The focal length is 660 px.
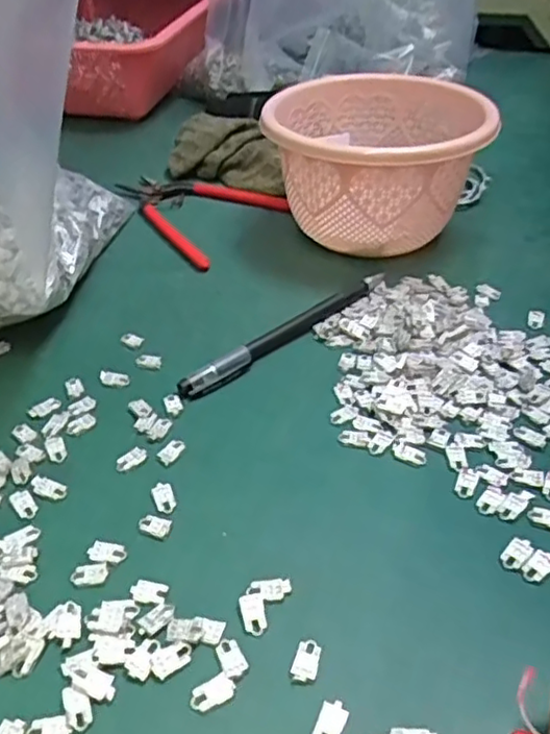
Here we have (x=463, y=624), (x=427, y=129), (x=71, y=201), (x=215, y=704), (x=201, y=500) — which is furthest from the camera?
(x=427, y=129)

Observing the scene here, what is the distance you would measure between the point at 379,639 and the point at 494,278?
26.3 centimetres

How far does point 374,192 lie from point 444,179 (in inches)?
1.77

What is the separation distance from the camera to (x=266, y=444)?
1.061 feet

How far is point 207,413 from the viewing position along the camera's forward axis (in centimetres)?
33.7

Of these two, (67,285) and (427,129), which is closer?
(67,285)

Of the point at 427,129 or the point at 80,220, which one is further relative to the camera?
the point at 427,129

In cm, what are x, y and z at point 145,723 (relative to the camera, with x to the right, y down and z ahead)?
(-4.3, 11.9, 22.3)

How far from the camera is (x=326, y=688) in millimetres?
230

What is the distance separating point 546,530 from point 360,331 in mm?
150

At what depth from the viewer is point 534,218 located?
19.67 inches

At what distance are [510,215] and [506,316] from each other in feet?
0.457

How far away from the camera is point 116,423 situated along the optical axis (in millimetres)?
334

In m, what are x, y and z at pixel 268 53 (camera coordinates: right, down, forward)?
(-0.007, -0.326, 0.684)

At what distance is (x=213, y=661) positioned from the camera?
0.238 m

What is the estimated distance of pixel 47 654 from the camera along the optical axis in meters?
0.240

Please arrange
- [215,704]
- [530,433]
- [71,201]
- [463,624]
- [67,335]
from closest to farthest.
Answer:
[215,704] < [463,624] < [530,433] < [67,335] < [71,201]

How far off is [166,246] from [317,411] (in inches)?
7.96

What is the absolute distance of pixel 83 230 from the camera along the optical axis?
42.4 cm

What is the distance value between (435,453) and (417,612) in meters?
0.084

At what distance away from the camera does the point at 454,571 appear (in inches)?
10.52

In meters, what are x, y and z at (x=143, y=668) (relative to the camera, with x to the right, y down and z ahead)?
(-0.047, 0.106, 0.235)

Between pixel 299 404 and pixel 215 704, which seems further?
pixel 299 404
